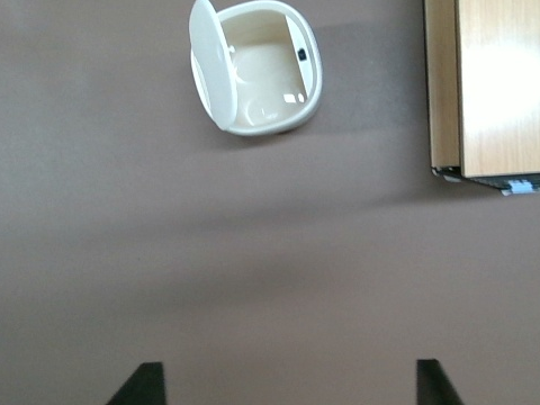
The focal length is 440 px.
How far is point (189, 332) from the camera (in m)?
0.63
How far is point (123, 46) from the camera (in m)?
0.58
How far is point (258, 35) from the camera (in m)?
0.53
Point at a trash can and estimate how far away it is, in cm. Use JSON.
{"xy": [255, 65], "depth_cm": 57.2}
